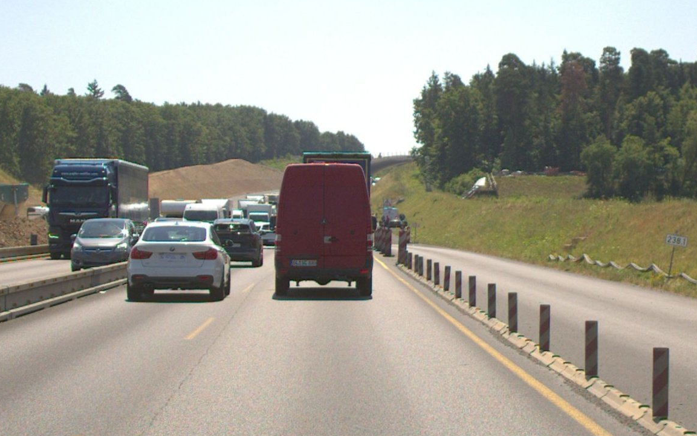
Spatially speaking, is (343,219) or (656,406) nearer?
(656,406)

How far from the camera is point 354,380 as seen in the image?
64.6 ft

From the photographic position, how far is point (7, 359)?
22071 mm

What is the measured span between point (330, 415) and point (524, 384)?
11.8ft

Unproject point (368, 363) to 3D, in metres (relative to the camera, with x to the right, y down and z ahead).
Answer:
(0.21, 1.53, 21.91)

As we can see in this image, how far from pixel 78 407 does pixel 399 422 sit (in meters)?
2.84

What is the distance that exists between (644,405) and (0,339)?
38.2ft

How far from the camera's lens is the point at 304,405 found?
670 inches

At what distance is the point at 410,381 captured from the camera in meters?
19.7

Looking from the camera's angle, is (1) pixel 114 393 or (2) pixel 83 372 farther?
(2) pixel 83 372

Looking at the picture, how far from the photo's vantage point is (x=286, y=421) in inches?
617

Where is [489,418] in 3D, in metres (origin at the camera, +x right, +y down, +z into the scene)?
(1.09, 1.54, 15.95)

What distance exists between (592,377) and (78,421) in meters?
6.11

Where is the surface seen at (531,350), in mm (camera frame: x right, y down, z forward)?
(2170, 1559, 24575)

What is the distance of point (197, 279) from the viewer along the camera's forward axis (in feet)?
124

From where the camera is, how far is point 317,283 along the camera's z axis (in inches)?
1639

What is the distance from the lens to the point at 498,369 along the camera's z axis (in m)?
21.4

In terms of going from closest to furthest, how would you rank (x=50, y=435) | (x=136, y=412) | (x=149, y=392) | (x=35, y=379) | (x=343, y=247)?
(x=50, y=435), (x=136, y=412), (x=149, y=392), (x=35, y=379), (x=343, y=247)

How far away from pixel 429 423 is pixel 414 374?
4392 mm

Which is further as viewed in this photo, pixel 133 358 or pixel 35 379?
pixel 133 358

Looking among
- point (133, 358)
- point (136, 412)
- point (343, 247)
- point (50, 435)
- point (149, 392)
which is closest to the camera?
point (50, 435)

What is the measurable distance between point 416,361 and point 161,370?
3175mm

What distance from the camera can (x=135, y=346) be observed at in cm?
2489
